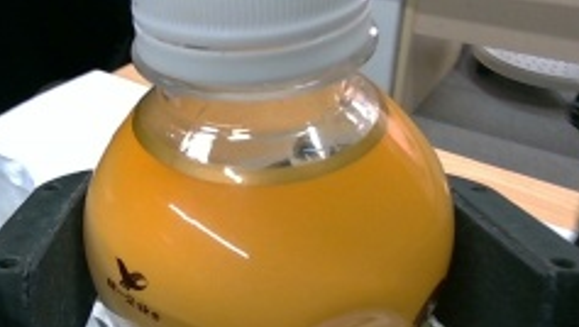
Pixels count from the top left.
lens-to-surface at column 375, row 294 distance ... 7cm.
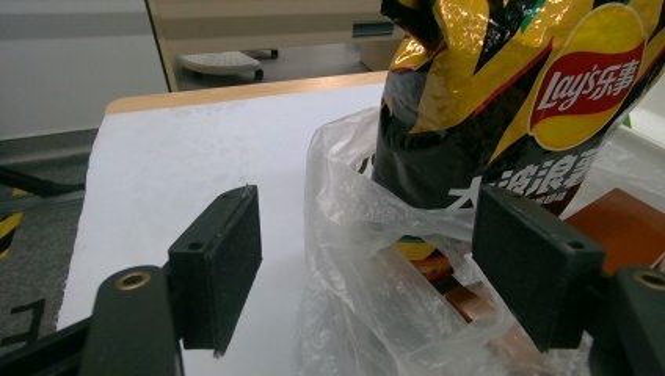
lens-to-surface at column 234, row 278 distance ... 8cm.
